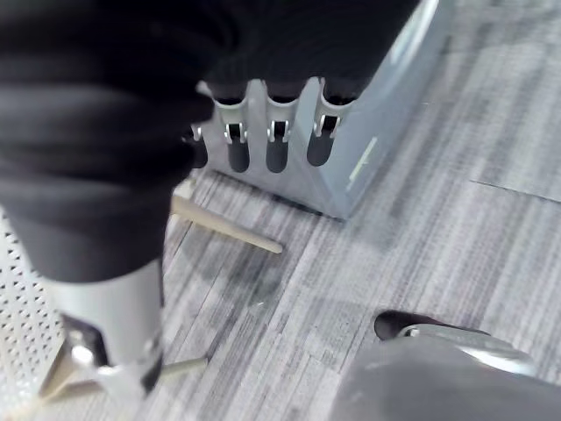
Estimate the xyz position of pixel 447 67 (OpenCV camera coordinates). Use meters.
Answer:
(0.399, -0.367, 0.633)

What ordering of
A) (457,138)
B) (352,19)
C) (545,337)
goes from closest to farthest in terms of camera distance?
(352,19), (545,337), (457,138)

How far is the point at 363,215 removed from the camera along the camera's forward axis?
616 millimetres

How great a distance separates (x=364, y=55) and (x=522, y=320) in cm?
60.6

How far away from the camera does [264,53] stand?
67 mm

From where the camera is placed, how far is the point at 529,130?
21.15 inches

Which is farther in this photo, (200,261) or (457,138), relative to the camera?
(200,261)

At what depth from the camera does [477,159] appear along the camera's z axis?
1.826 feet

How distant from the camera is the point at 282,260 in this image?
0.66 metres

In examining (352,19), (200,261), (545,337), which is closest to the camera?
(352,19)

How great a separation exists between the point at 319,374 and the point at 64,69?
641 millimetres

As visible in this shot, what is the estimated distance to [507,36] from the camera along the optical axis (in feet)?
1.96

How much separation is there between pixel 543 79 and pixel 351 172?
0.46 m

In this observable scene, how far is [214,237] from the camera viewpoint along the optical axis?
2.442ft

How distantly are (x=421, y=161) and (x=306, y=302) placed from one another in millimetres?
396

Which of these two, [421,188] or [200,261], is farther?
[200,261]

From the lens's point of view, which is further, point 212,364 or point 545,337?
point 212,364

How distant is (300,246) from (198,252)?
0.942 feet

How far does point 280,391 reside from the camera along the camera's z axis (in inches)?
23.36

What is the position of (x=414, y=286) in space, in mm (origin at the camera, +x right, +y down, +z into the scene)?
(277, 119, 545)

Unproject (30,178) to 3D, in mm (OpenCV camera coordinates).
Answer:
(-41, -8, 47)

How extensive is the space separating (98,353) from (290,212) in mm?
630

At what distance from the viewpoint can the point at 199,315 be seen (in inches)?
27.65
